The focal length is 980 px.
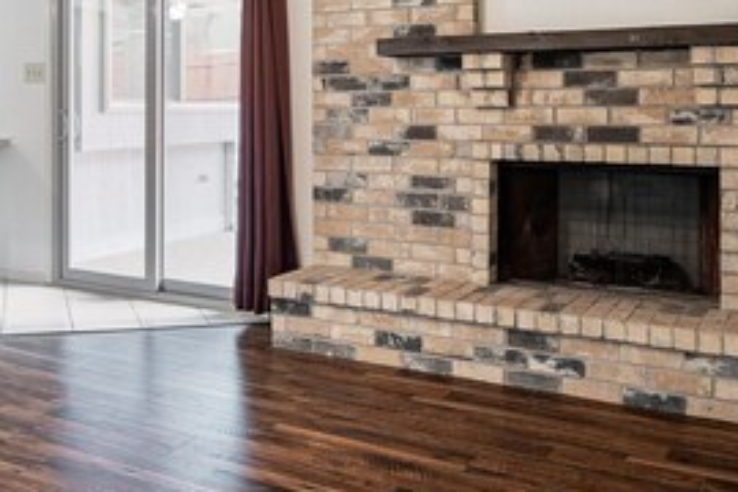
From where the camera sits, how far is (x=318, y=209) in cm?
511

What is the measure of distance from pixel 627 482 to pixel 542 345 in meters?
1.03

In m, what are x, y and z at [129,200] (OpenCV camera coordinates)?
(-1.49, -0.28, 5.96)

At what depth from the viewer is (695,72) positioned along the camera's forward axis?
4.09 metres

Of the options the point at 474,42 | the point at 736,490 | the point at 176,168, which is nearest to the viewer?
the point at 736,490

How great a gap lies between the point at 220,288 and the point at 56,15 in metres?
2.05

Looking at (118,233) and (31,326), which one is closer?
(31,326)

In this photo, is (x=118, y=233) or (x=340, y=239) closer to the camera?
(x=340, y=239)

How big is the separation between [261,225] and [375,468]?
7.26 feet

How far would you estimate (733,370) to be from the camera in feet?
12.6

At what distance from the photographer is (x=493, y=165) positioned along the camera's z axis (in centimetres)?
465

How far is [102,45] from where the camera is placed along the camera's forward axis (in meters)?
5.90

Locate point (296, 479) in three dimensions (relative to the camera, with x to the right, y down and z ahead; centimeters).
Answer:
(-23, 70, 304)

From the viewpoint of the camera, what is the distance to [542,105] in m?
4.49

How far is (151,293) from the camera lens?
581 cm

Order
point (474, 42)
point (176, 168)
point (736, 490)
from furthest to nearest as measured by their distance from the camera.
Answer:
1. point (176, 168)
2. point (474, 42)
3. point (736, 490)

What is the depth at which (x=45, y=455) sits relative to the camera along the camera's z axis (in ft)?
10.3

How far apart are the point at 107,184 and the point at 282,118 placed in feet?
5.03

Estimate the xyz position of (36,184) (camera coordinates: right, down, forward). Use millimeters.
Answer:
(-2143, -392, 6099)

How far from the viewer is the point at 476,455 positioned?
3.35 meters

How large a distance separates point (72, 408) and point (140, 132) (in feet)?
8.62

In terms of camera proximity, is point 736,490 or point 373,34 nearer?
point 736,490

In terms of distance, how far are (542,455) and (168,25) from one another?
348 cm
